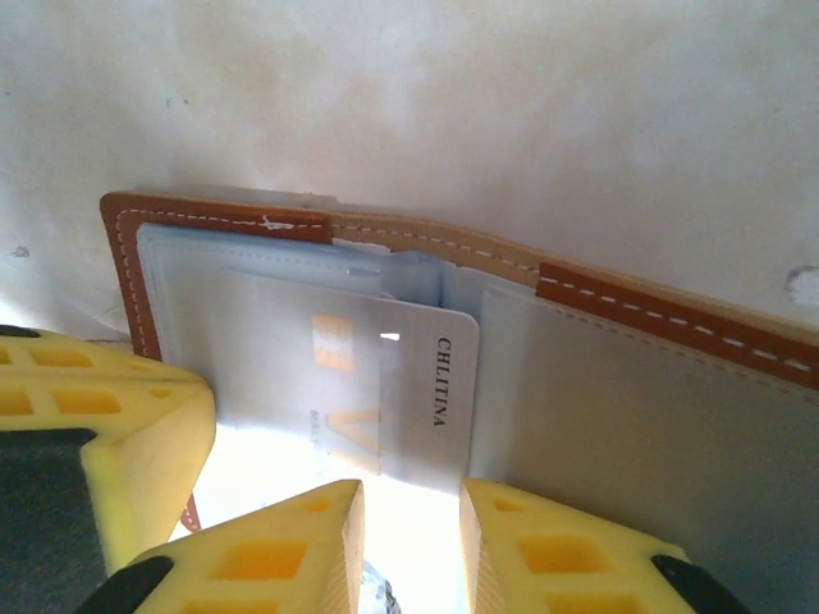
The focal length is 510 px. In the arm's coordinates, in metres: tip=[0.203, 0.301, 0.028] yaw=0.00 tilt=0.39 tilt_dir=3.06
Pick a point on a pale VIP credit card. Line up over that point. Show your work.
Pale VIP credit card: at (356, 374)
Spot straight below the gripper: (425, 480)
Offset right in the picture: about -0.014 m
Offset up in the picture: about 0.021 m
Picture right, in the arm's axes = (cos(yaw), sin(yaw)) = (cos(0.00), sin(0.00)) = (1.000, 0.000)
Picture up, in the arm's axes = (-sin(yaw), cos(yaw)) = (0.000, 1.000)
Move = offset right * picture right + offset up * picture up = -0.014 * (1.000, 0.000) + 0.021 * (0.000, 1.000) = (-0.014, 0.021) m
Target = tip + move = (0.203, 0.301) + (-0.014, 0.021) = (0.189, 0.322) m
Length of the move = sqrt((-0.014)^2 + 0.021^2) = 0.025 m
Lined up already (within 0.02 m)? 0.025 >= 0.02, so no
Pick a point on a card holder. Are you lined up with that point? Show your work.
Card holder: at (641, 403)
Spot straight below the gripper: (425, 480)
Offset right in the picture: about 0.034 m
Offset up in the picture: about 0.029 m
Picture right, in the arm's axes = (cos(yaw), sin(yaw)) = (cos(0.00), sin(0.00)) = (1.000, 0.000)
Picture up, in the arm's axes = (-sin(yaw), cos(yaw)) = (0.000, 1.000)
Move = offset right * picture right + offset up * picture up = 0.034 * (1.000, 0.000) + 0.029 * (0.000, 1.000) = (0.034, 0.029) m
Target = tip + move = (0.203, 0.301) + (0.034, 0.029) = (0.237, 0.330) m
Length of the move = sqrt(0.034^2 + 0.029^2) = 0.045 m
Lined up (within 0.02 m)? 0.045 >= 0.02, so no
